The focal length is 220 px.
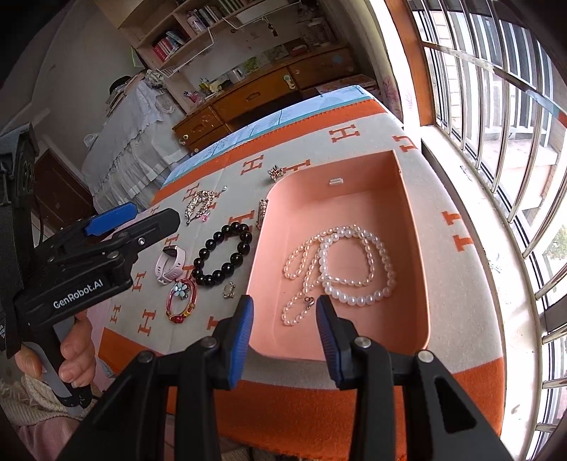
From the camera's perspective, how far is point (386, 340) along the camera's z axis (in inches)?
5.28

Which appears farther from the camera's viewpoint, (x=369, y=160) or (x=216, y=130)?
(x=216, y=130)

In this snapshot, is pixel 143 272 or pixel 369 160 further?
pixel 143 272

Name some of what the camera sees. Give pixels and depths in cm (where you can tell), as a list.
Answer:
- crystal brooch [200,206]: 38.8 cm
- pink box [397,170]: 16.5 cm
- red bangle [181,300]
- white watch [171,265]
- black bead bracelet [223,259]

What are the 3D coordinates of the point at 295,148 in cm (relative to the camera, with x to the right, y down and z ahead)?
(1.9, -16.2, 34.4)

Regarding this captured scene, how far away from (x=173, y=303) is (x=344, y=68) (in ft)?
3.924

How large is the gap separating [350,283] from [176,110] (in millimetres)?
1720

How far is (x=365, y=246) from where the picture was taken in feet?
0.602

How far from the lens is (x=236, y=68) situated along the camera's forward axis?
3.965 feet

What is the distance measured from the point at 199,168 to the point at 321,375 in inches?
21.42

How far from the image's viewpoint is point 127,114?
3.601ft

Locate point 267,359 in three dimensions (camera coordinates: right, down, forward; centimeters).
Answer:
(-1.5, 10.2, 17.3)

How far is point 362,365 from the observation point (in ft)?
0.220

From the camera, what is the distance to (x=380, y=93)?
66.9 centimetres

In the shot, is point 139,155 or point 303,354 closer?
point 303,354

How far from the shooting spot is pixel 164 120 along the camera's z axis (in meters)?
1.186

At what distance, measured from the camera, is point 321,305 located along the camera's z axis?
10.6 centimetres

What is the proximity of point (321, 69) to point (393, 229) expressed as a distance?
1079mm
